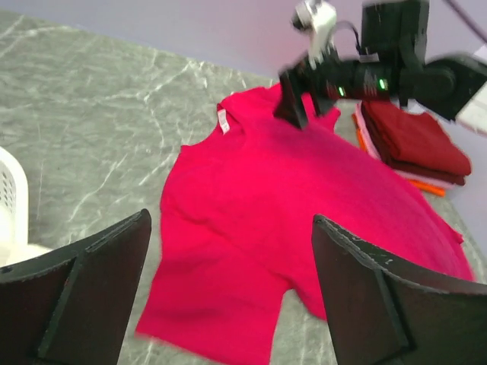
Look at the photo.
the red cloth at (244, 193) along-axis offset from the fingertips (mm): 215
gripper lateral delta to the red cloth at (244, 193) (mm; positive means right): 7
